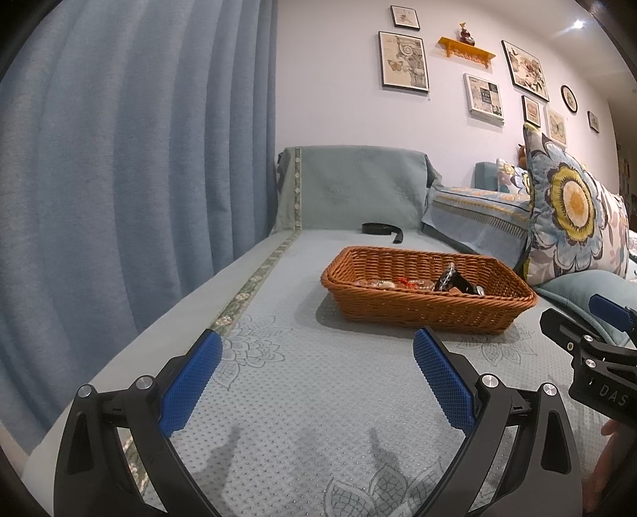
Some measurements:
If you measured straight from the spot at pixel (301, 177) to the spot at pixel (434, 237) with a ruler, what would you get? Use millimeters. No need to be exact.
~720mm.

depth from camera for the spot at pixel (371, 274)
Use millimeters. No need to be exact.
~440mm.

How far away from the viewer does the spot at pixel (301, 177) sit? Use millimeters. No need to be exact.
~1201mm.

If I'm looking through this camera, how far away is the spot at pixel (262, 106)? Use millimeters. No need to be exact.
~1038mm.

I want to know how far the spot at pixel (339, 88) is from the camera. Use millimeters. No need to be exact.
~1188mm.

